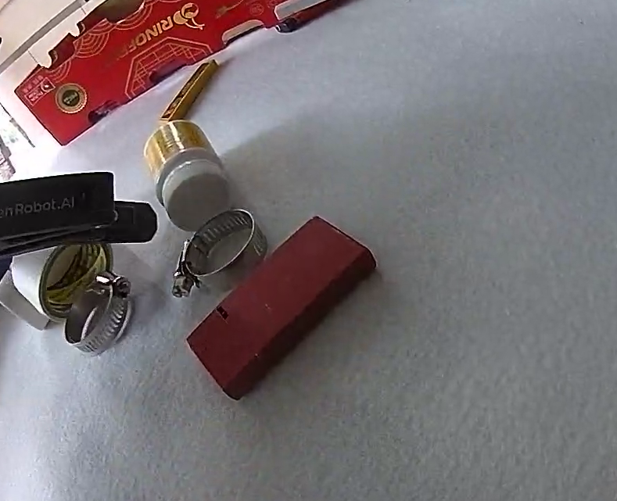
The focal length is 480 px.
distance camera the surface at (301,81)
A) 0.072 metres
B) 0.114 metres
C) 0.183 metres
D) 0.293 metres

D)

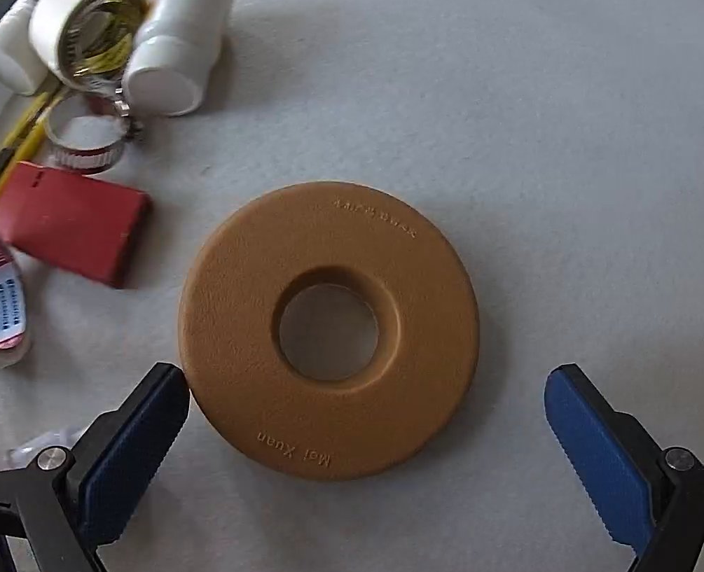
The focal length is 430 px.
distance camera the surface at (512,18)
A) 0.098 metres
B) 0.181 metres
C) 0.336 metres

B)

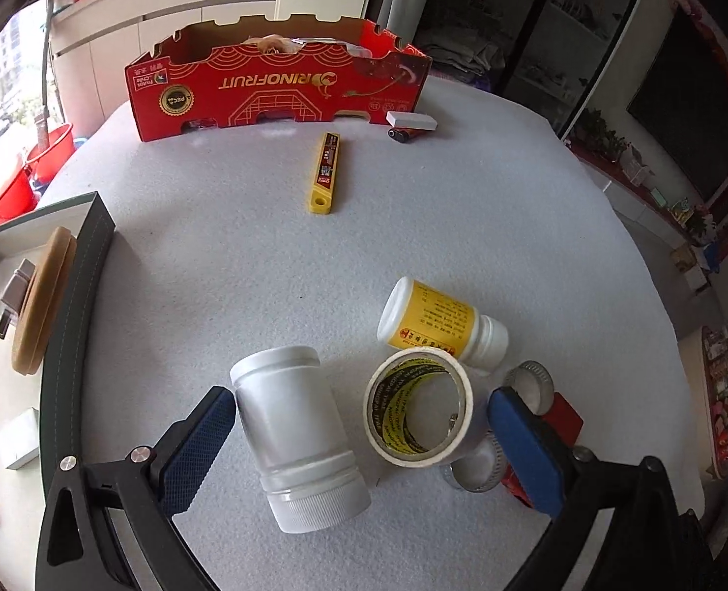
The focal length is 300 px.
distance camera the surface at (453,293)
A) 0.105 metres
B) 0.185 metres

B)

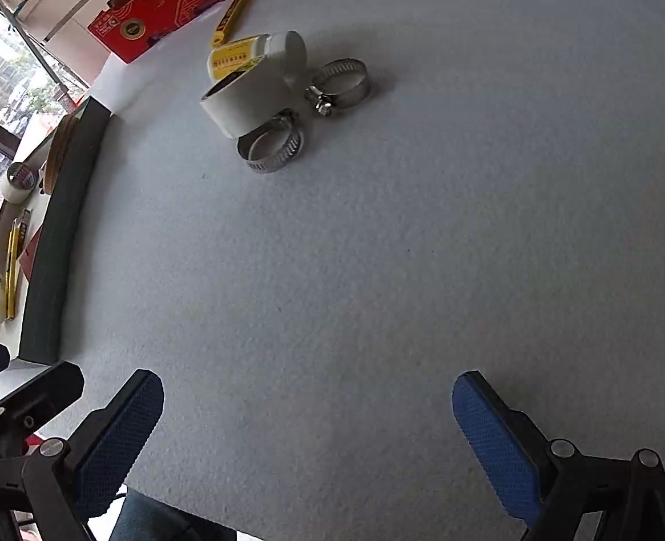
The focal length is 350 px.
distance camera the surface at (428,476)
A) 0.335 metres
B) 0.158 metres
C) 0.109 metres
D) 0.230 metres

C)

